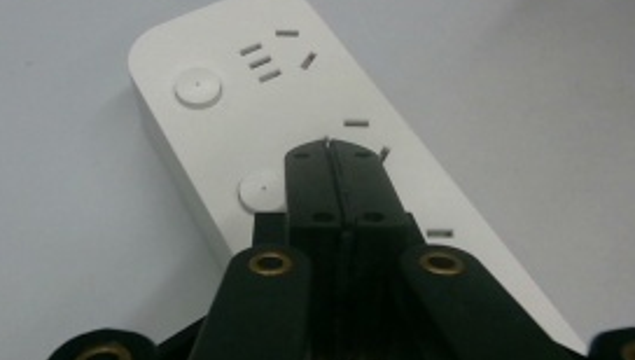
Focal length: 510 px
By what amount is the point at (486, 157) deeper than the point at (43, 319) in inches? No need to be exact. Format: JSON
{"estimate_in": 2}
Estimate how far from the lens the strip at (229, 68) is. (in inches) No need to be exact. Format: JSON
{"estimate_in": 6}
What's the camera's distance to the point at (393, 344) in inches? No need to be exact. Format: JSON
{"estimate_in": 3}
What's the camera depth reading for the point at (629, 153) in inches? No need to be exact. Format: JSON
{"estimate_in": 8}
